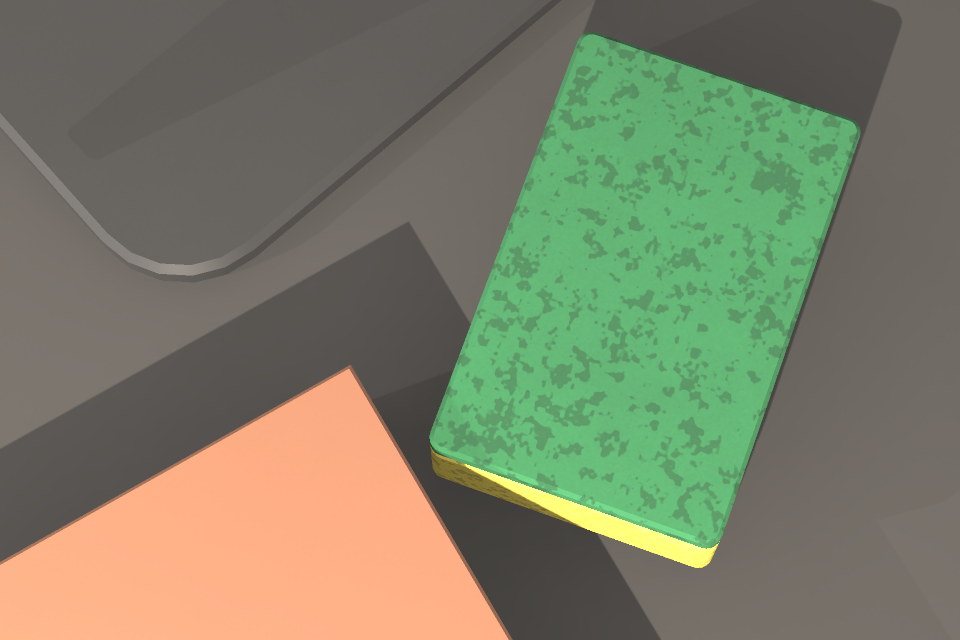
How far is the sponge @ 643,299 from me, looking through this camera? 24.1 inches.
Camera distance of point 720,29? 26.1 inches.
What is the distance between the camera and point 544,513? 24.8 inches.
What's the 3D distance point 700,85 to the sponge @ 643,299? 2.1 inches.
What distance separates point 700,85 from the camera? 24.7 inches.
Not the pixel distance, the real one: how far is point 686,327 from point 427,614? 3.5 inches.
